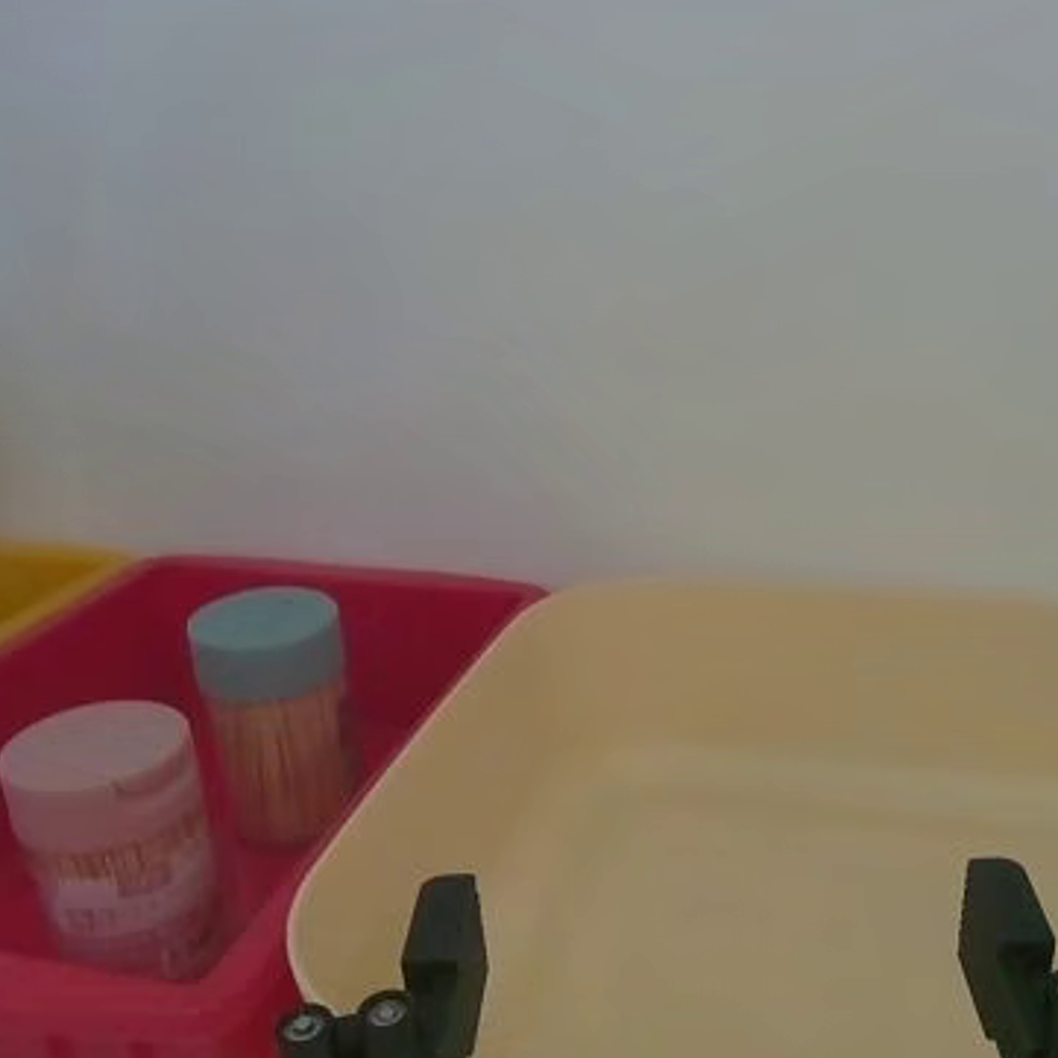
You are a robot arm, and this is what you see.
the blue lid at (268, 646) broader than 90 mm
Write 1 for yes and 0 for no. 0
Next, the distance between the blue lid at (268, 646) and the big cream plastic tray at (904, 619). 222 mm
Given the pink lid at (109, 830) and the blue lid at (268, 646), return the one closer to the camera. the pink lid
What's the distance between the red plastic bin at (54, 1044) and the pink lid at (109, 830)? 63 mm
